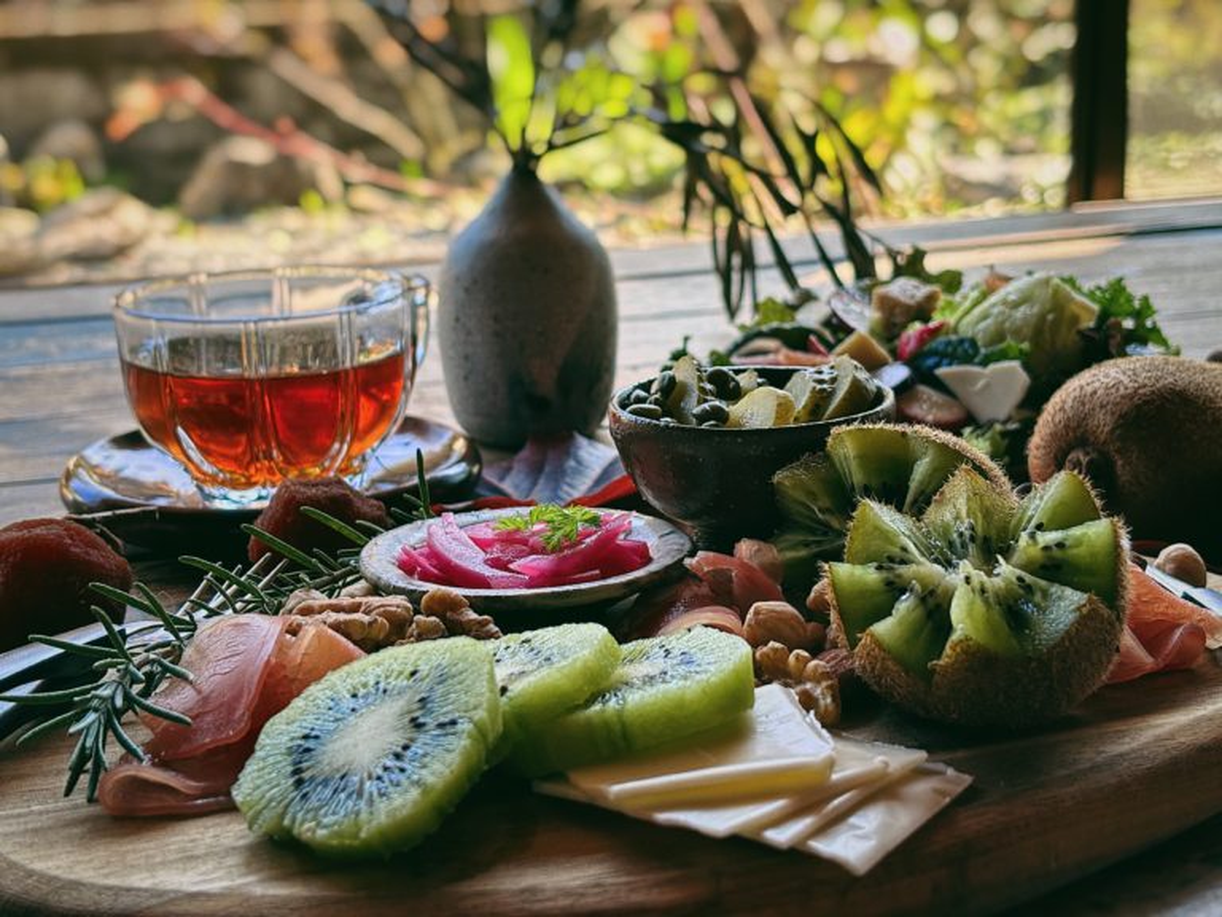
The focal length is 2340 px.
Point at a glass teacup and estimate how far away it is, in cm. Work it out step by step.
Location: (271, 370)
Endpoints: (128, 389), (424, 351)
Apparent size = sqrt((424 - 128)^2 + (389 - 351)^2) = 298 px
Actual size ≈ 9.1 cm
Depth = focal length * actual size / apparent size = 2340 * 9.1 / 298 = 71.5 cm
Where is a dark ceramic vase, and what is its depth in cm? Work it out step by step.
Location: (527, 319)
Endpoints: (521, 169), (527, 437)
Apparent size = sqrt((527 - 521)^2 + (437 - 169)^2) = 268 px
Actual size ≈ 9.3 cm
Depth = focal length * actual size / apparent size = 2340 * 9.3 / 268 = 81.2 cm
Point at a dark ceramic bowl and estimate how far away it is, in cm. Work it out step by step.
Location: (721, 465)
Endpoints: (632, 478), (893, 414)
Apparent size = sqrt((893 - 632)^2 + (478 - 414)^2) = 269 px
Actual size ≈ 7.1 cm
Depth = focal length * actual size / apparent size = 2340 * 7.1 / 269 = 61.8 cm
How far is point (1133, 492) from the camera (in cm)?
66.8
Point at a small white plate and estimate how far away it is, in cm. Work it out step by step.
Location: (527, 600)
Endpoints: (361, 569), (689, 550)
Apparent size = sqrt((689 - 361)^2 + (569 - 550)^2) = 329 px
Actual size ≈ 8.4 cm
Depth = focal length * actual size / apparent size = 2340 * 8.4 / 329 = 59.7 cm
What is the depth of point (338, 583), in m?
0.62
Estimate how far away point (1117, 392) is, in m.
0.67
